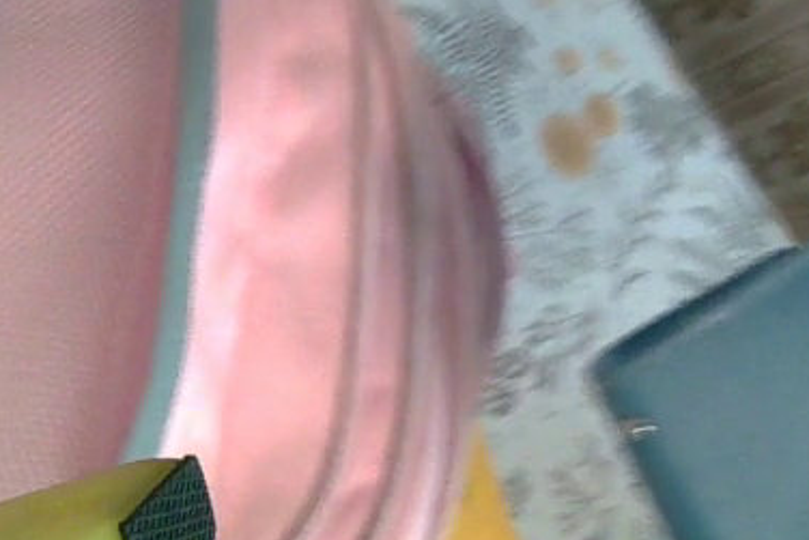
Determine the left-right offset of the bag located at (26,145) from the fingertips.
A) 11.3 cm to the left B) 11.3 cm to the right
A
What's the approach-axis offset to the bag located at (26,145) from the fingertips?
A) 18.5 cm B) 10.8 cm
B
